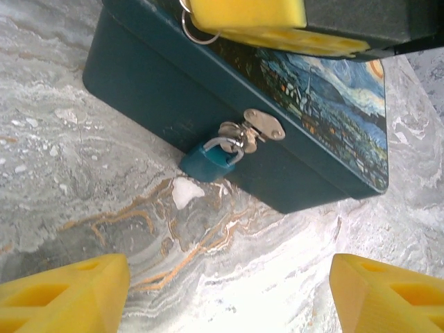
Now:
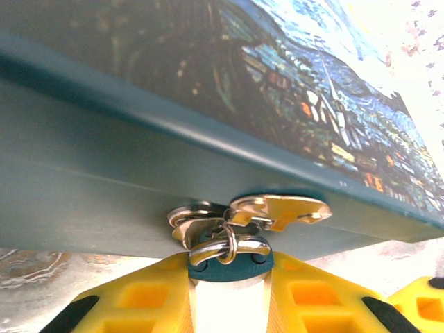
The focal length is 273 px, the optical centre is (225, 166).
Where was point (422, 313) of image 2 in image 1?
out of view
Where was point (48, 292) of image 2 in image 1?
[229, 255]
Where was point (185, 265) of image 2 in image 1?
on the gripper
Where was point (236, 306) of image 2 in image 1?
[330, 255]
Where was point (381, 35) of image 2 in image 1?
hidden
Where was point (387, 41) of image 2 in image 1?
hidden
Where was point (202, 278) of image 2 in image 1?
moved
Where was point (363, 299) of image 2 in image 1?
on the gripper
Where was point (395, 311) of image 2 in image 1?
on the gripper
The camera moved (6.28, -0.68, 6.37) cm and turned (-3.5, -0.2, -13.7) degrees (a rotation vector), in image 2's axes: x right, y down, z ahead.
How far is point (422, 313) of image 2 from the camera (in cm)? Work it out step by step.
Match in image 1: out of view, so can't triangulate
Depth by eye ≈ 12.6 cm
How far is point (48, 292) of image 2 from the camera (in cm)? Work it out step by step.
Match in image 1: (229, 255)
Lens distortion: small
Without the rotation = (229, 255) rotated by (3.5, 0.2, 13.7) degrees = (211, 236)
Parallax in x = 211 - 48 = 163 px
Pixels from centre = 211 - 225 = -14 px
Depth = (focal length * move right - pixels from centre * move ahead) / parallax = (273 * 6.28 - (-14) * 6.37) / 163 = (1714.44 - (-89.18)) / 163 = 1803.62 / 163 = 11.1 cm
